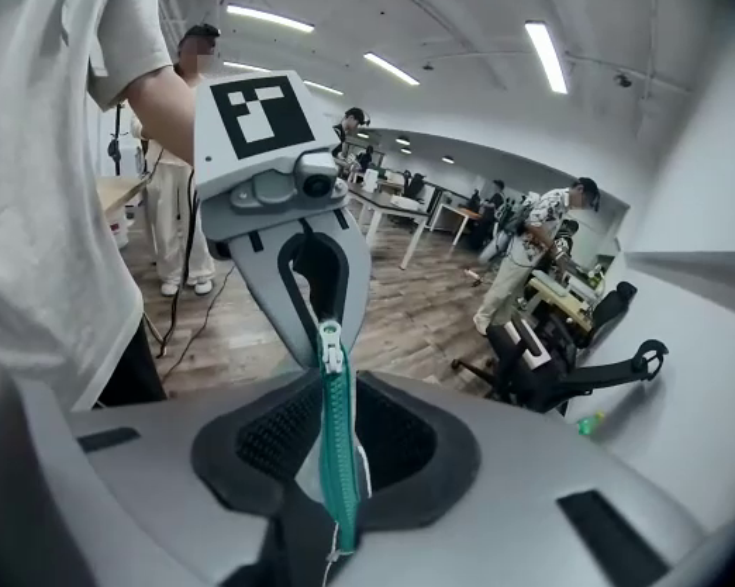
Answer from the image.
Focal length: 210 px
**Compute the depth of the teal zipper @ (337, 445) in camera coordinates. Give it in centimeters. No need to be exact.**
10 centimeters

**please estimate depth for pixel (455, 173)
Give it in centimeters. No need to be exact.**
445 centimeters

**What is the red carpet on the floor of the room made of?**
The floor isn't red carpet; it's wood-look planks.

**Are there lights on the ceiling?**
Yes, several long bright ones.

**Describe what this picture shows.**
A gripper holds a teal zipper upright while a second gripper with a black-and-white marker reaches its top, in a workshop-like room with people, tables and an office chair.

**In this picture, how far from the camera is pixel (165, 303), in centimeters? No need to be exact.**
106 centimeters

